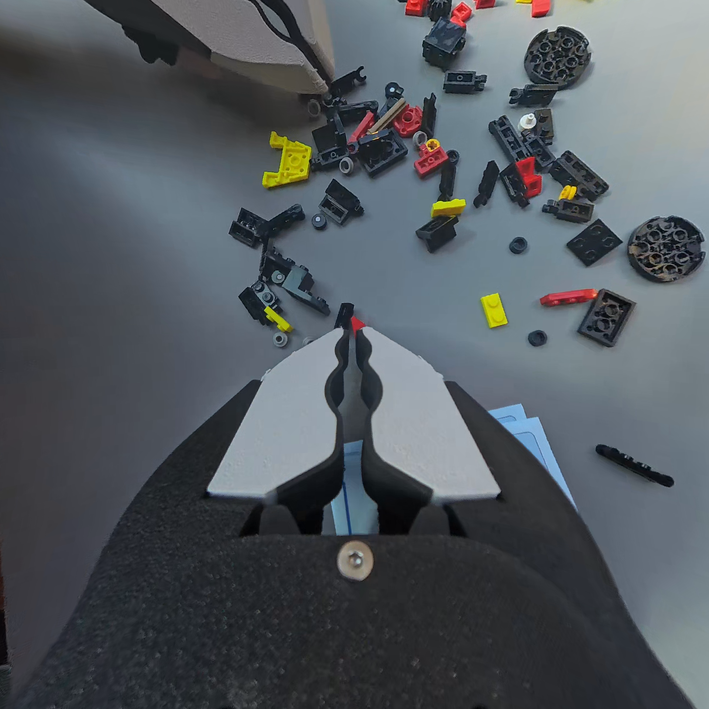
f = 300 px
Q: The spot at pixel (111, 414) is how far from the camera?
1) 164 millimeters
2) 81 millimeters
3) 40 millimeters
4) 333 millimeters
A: 1
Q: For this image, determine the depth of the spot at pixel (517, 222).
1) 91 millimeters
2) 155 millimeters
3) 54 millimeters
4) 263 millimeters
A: 2
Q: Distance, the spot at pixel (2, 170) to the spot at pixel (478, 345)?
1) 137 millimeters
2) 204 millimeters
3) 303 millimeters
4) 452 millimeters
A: 3
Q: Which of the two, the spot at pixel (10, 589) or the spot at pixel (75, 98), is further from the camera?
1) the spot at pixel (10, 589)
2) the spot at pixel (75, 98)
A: 2
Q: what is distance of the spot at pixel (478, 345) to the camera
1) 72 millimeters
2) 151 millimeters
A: 2
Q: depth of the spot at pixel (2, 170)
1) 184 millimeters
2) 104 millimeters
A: 1
